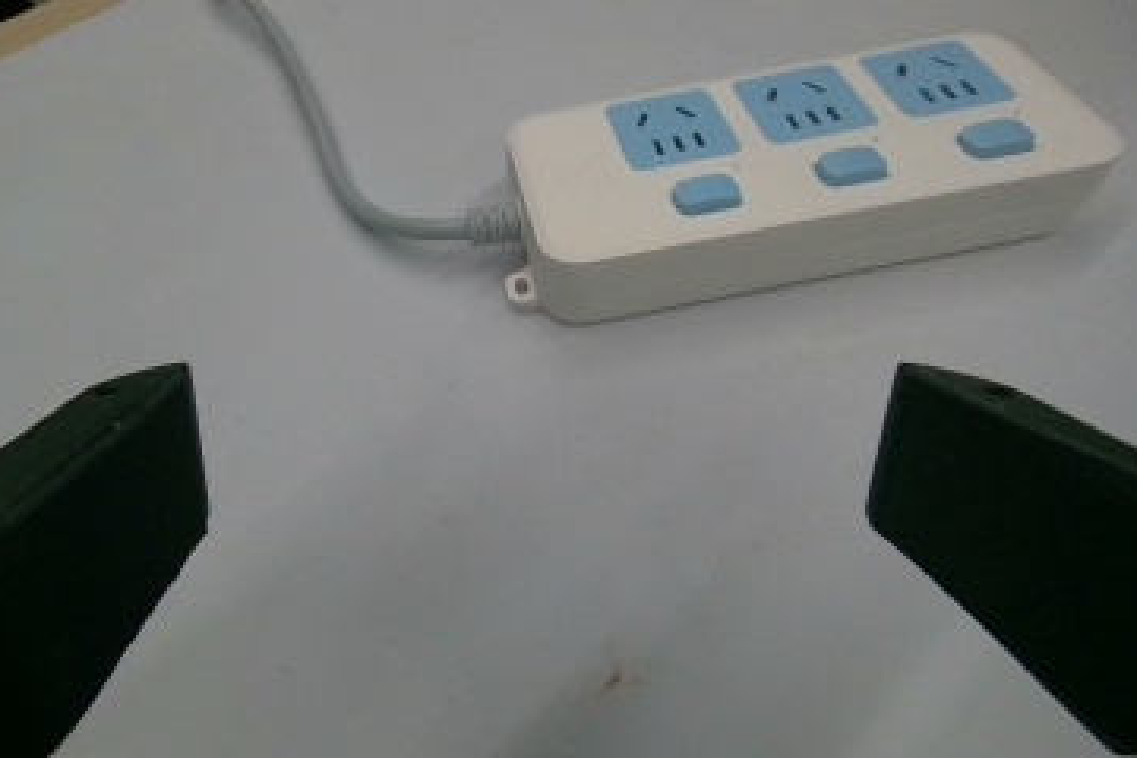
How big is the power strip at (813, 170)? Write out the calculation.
Actual size ~ 16.7 cm
Opposite edges: (526, 226), (1097, 115)
Size in the image = sqrt((1097 - 526)**2 + (226 - 115)**2) = 582 px
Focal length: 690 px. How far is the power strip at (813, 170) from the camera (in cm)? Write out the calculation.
Depth = focal length * actual size / size in the image = 690 * 16.7 / 582 = 19.8 cm
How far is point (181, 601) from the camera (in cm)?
17.8
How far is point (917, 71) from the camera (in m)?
0.214
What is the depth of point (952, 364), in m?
0.187
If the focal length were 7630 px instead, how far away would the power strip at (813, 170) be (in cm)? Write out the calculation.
Depth = focal length * actual size / size in the image = 7630 * 16.7 / 582 = 218.9 cm
